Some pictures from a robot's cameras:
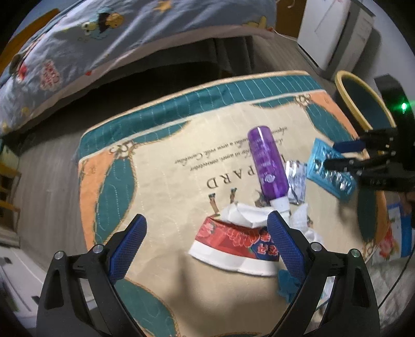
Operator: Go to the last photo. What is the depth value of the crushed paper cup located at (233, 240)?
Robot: 6.0in
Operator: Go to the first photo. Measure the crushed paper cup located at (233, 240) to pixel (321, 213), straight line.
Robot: 5.1in
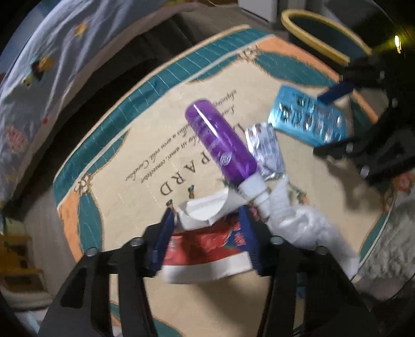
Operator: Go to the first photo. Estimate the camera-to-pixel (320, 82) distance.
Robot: 23.8in
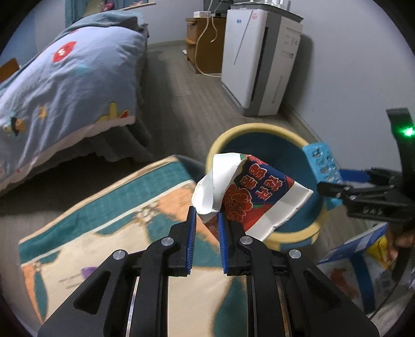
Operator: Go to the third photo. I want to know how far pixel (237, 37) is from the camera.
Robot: 22.8in
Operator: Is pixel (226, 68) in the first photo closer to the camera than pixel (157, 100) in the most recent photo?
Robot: yes
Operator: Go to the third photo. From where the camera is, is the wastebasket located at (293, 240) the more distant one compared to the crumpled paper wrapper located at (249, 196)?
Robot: yes
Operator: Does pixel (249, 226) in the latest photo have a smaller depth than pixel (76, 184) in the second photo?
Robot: yes
